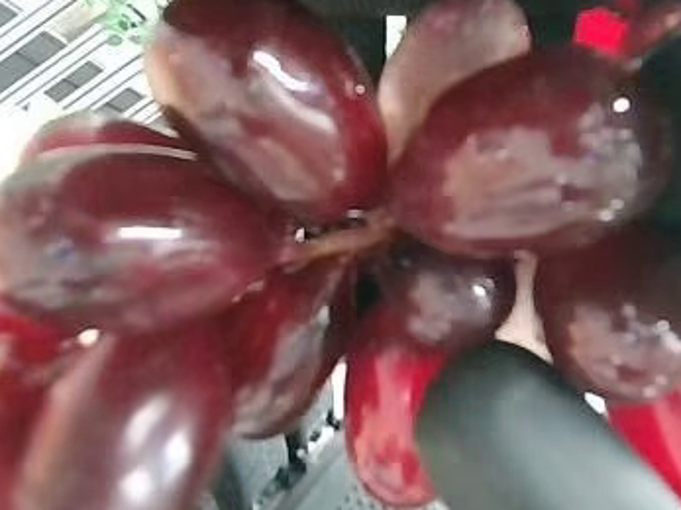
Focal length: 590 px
what depth is the surface at [104, 271] at
It's 69 millimetres away.
How far does the surface at [87, 177] sit from the surface at [299, 401]?
They're about 46 millimetres apart.
I need to know: is the surface at [87, 177] over 31 millimetres from the camera?
yes
Camera-to-surface at [644, 326] range?
It's roughly 71 millimetres from the lens.
